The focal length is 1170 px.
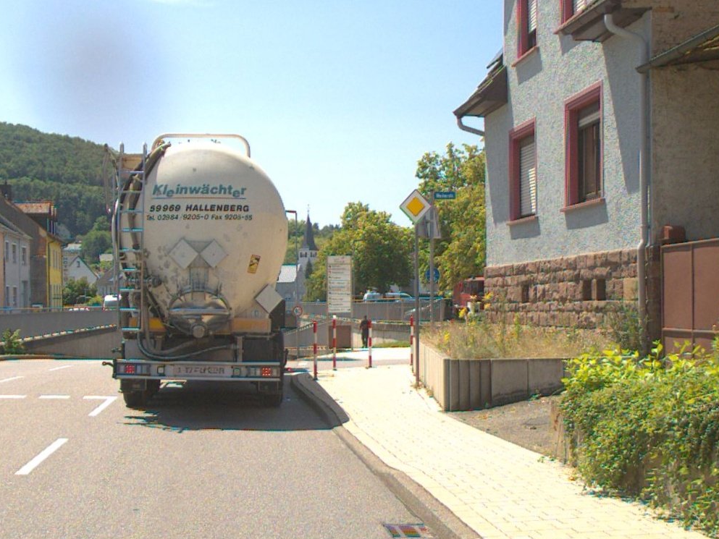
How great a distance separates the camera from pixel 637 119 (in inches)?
654

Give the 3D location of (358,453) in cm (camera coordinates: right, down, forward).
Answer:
(-1, 191, 1267)

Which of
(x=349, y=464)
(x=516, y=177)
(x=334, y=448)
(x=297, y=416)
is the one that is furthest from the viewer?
(x=516, y=177)

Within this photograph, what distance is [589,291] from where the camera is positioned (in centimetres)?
1874

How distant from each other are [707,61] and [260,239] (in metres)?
6.46

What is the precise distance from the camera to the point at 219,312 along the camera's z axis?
15.5 metres

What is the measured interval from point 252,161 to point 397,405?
3.91 metres

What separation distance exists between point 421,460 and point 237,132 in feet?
22.1

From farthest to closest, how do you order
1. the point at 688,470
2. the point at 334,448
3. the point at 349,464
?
the point at 334,448 → the point at 349,464 → the point at 688,470

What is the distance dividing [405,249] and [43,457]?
225 ft

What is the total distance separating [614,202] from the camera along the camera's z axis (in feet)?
57.2

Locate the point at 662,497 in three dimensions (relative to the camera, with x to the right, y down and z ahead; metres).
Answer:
(2.08, 1.49, 8.07)

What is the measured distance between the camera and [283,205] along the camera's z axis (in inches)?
643

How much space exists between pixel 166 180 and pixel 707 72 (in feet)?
24.5

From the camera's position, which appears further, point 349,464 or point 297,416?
point 297,416

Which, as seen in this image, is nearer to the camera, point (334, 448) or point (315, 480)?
point (315, 480)

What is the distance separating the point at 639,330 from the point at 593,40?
4418mm

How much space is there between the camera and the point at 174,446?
1305 cm

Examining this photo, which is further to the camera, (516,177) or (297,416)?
(516,177)

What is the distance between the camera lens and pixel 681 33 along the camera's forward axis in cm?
1609

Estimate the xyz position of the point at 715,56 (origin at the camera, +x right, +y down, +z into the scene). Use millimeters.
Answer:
(4784, -2729, 16080)

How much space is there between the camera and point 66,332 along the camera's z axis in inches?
2390

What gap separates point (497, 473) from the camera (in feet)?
32.6
